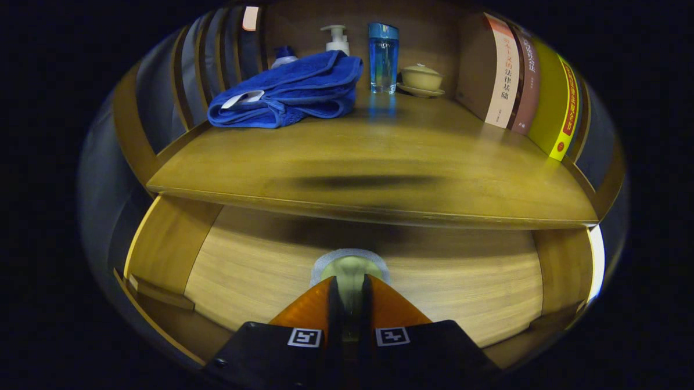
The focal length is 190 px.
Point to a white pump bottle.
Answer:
(335, 40)

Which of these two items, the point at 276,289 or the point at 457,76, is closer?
the point at 276,289

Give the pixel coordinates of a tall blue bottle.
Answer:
(383, 58)

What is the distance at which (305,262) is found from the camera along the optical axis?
202mm

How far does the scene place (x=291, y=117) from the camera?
0.584 ft

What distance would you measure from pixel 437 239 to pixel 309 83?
0.814 ft

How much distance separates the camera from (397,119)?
0.634ft

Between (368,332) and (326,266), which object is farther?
(326,266)

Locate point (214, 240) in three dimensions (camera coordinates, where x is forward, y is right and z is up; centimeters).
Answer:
(22.7, -20.0, -7.5)

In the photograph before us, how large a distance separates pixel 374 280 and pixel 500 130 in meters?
0.282

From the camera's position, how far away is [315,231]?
0.761 feet

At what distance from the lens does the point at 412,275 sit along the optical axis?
0.590ft

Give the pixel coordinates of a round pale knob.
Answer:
(349, 264)

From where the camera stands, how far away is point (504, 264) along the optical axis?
17.0 centimetres

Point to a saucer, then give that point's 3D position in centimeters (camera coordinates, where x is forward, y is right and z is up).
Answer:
(421, 92), at (28.0, 13.4, 21.7)

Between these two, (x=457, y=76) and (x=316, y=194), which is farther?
(x=457, y=76)

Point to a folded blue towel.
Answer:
(288, 92)

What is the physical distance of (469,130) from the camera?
18.0cm

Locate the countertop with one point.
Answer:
(378, 162)

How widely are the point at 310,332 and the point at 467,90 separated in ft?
1.430

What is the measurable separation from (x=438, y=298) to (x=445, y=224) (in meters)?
0.133

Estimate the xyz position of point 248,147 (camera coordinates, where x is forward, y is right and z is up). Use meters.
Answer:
(0.158, -0.092, 0.052)

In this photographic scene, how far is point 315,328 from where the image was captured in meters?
0.068
